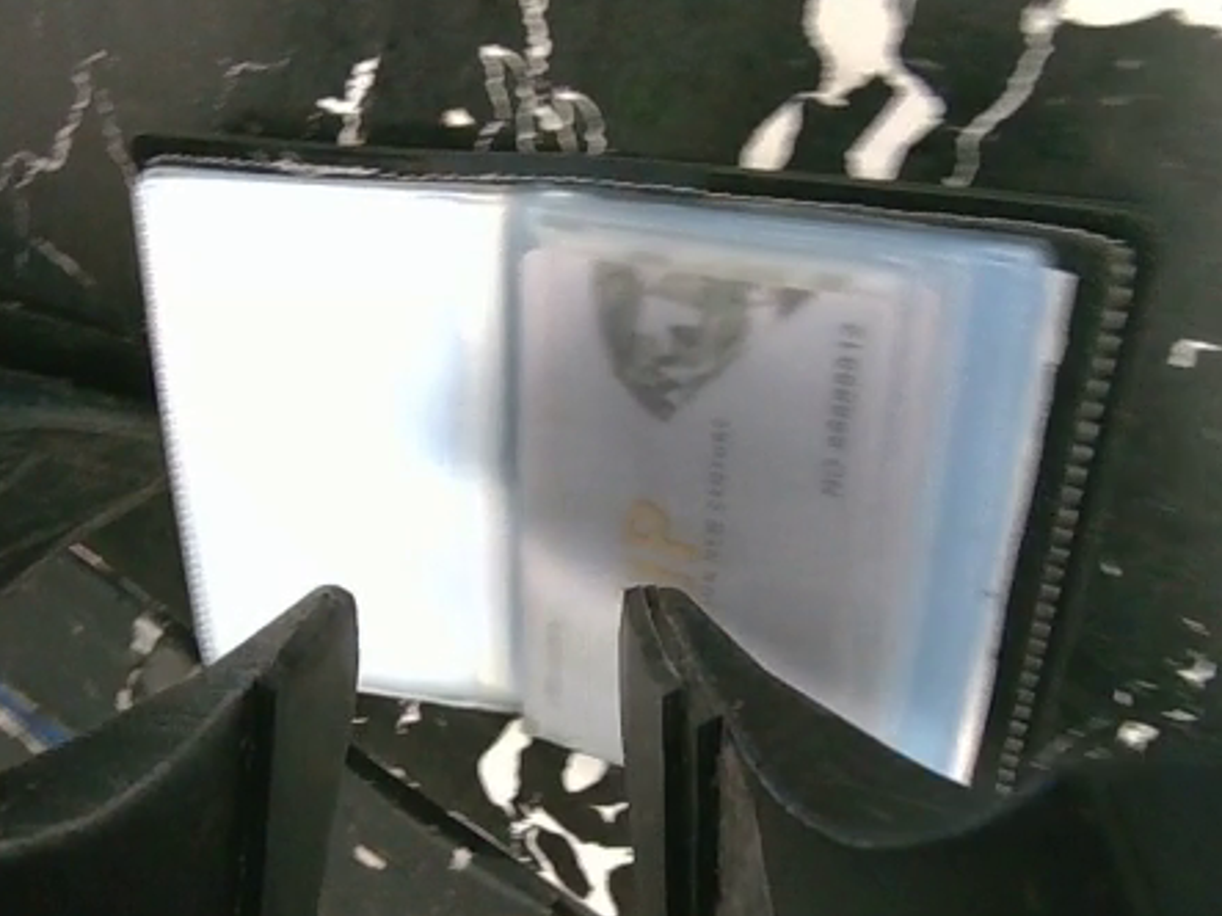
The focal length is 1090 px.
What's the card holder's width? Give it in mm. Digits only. 100
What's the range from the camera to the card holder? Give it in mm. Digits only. 162
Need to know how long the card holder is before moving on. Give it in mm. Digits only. 148
